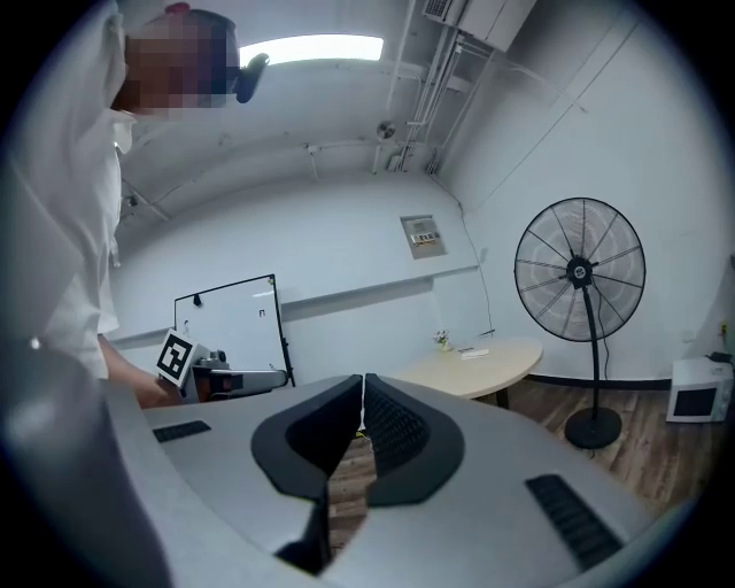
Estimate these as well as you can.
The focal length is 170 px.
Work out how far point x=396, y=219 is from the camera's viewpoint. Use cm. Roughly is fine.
around 197 cm
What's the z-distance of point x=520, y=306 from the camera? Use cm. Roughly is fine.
around 151 cm
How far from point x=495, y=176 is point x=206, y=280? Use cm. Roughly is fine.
around 341 cm
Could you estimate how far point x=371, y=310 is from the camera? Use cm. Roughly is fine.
around 183 cm
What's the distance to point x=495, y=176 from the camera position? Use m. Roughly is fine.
around 1.43 m
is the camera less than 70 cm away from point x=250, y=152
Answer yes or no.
no
